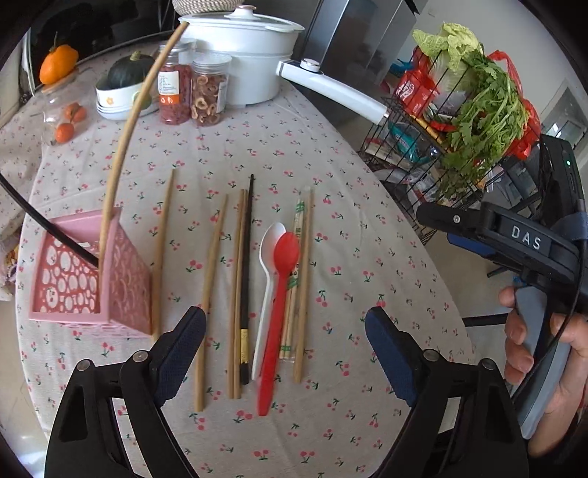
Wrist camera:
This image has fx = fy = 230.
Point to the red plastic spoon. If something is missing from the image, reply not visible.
(281, 313)

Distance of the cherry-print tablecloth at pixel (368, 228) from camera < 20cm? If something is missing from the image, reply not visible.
No

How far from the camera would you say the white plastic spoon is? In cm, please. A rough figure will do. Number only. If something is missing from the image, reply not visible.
22

